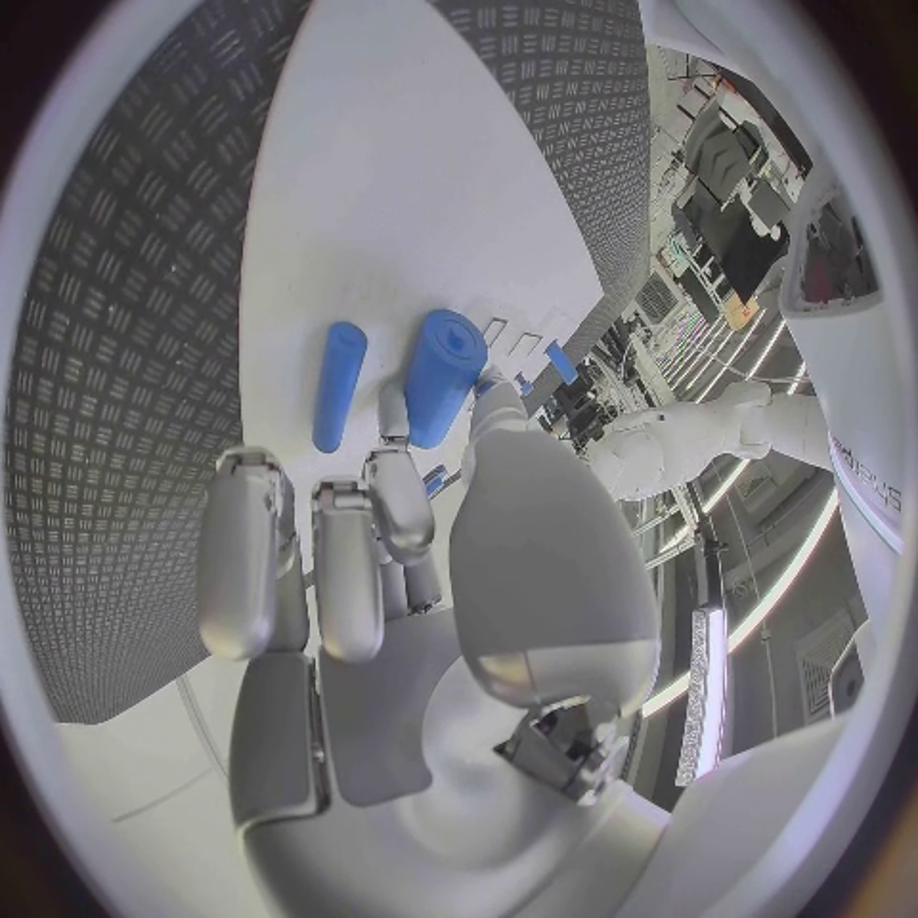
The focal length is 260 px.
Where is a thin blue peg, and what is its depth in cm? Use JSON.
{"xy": [339, 383], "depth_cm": 8.5}
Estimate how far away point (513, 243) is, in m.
0.113
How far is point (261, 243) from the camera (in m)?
0.046
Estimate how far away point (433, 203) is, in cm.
7.1
